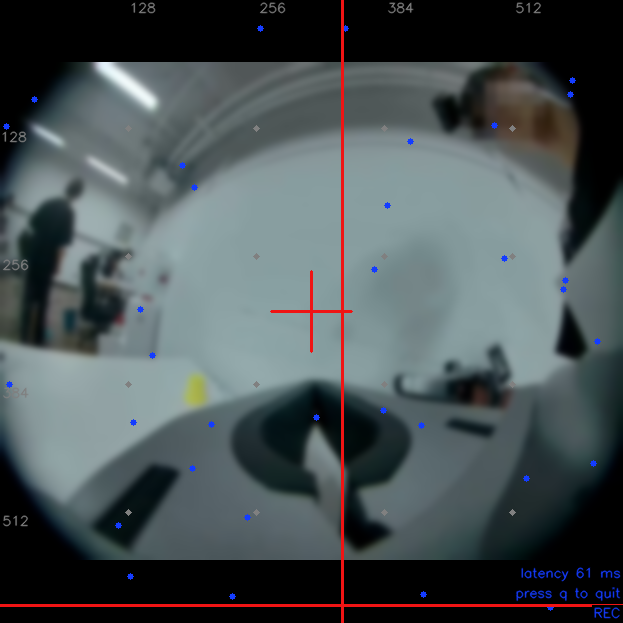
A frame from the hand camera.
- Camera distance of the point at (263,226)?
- About 652mm from the camera.
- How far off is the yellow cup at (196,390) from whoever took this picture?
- The yellow cup at (196,390) sits about 336mm away.
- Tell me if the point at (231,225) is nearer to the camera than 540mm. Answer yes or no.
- no
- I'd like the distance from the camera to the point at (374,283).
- It's about 429mm away.
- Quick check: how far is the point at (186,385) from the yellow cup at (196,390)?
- Close to 116mm.
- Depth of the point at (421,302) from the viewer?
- Close to 369mm.
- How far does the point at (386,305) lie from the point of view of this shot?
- About 404mm from the camera.
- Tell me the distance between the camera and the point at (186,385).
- 390mm or so.
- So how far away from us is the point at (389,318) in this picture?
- Approximately 396mm.
